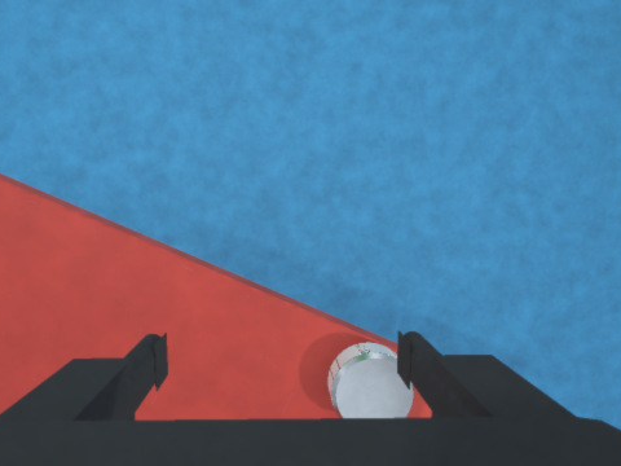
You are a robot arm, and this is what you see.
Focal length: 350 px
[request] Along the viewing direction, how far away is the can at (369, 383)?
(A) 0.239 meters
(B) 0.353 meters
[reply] B
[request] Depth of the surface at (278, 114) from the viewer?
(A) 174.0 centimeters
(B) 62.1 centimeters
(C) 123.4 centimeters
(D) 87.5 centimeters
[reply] C
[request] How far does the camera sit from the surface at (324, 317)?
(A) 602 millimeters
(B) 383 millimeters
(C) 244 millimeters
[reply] B
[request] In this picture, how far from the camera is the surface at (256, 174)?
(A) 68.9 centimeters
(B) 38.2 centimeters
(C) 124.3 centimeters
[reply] C
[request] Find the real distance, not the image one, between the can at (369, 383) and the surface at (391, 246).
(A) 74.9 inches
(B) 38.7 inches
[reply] B
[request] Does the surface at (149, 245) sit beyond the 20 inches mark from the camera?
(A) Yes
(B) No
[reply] B
